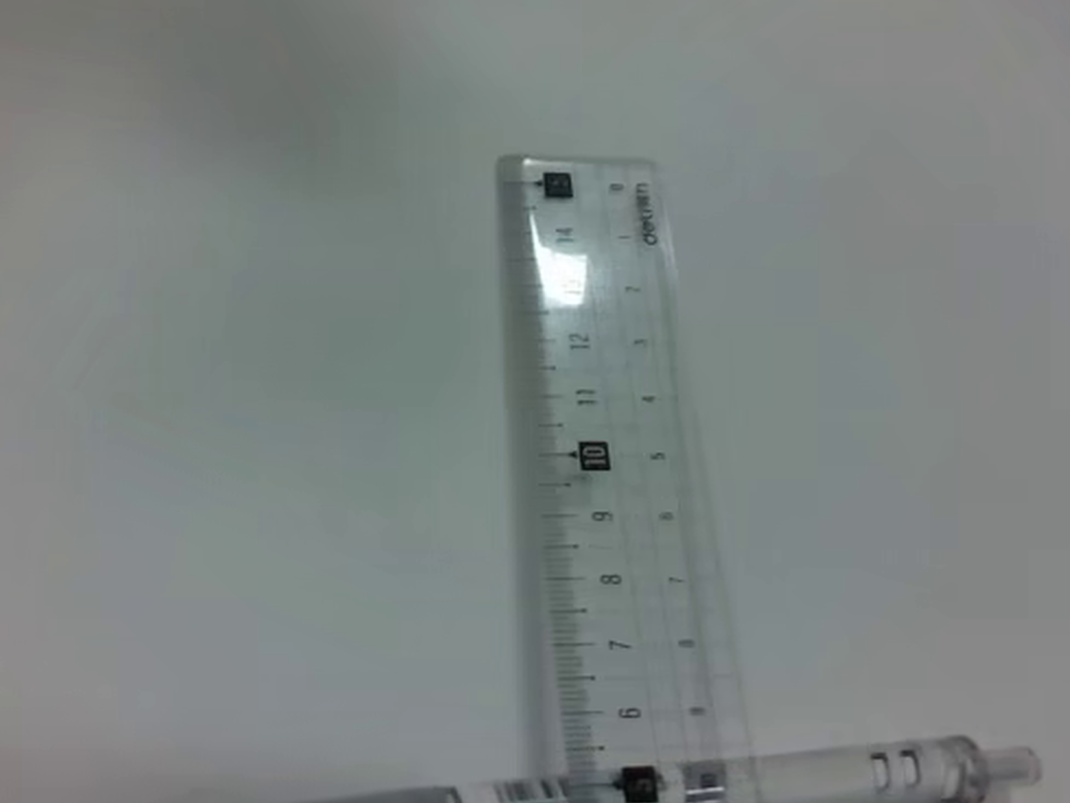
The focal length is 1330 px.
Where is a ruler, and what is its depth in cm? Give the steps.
Pixel: (613, 517)
Endpoints: (522, 533), (704, 505)
Size in pixels = sqrt((704 - 522)^2 + (533 - 505)^2) = 184 px
True size ≈ 3.2 cm
Depth = focal length * true size / size in pixels = 1330 * 3.2 / 184 = 23.1 cm
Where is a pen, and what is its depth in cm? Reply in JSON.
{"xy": [896, 795], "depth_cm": 20.5}
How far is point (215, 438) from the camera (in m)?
0.209
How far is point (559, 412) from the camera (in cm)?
22.2
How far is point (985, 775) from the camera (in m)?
0.210
